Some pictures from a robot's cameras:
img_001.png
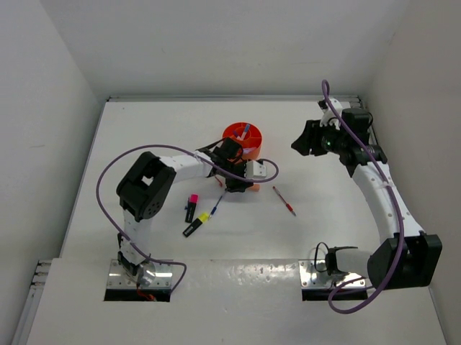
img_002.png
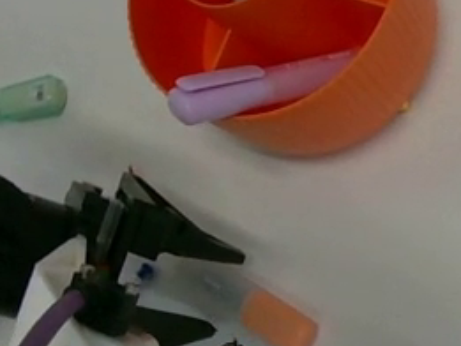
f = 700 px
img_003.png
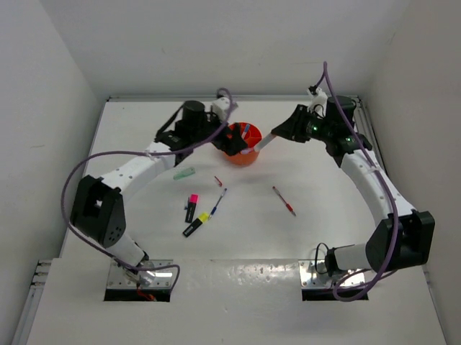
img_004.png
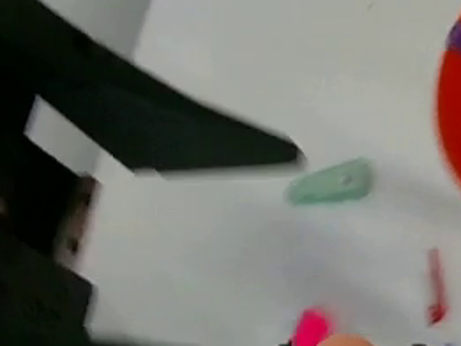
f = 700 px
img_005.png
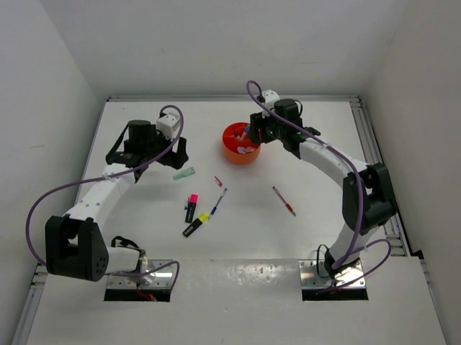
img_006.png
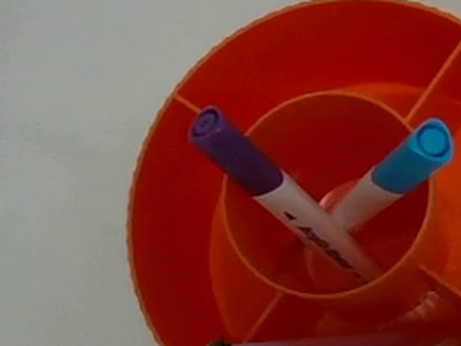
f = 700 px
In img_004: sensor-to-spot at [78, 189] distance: 28.7 cm
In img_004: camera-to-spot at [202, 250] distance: 66.3 cm
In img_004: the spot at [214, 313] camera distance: 62.6 cm
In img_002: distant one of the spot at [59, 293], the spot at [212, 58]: the spot at [212, 58]
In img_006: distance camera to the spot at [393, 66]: 26.5 cm
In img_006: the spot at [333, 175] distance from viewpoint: 23.6 cm
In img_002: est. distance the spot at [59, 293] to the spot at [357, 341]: 18.7 cm
